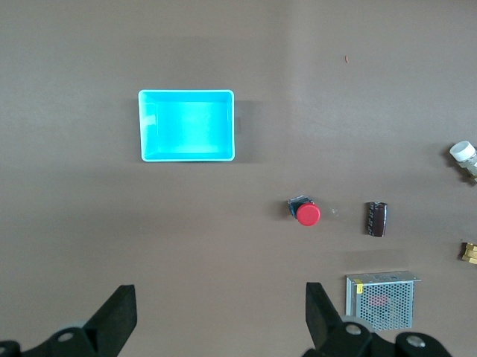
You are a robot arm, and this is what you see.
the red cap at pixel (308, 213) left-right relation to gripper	Right.
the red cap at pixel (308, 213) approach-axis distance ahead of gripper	11.9 in.
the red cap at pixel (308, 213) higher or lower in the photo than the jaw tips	Higher.
